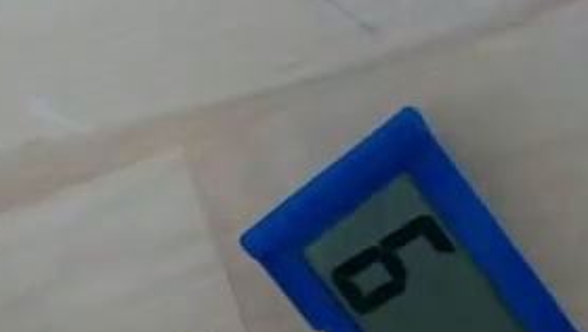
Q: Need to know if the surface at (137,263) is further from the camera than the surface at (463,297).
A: yes
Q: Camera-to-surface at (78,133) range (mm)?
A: Somewhere near 136 mm.
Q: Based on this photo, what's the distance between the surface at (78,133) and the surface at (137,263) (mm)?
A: It's about 28 mm.
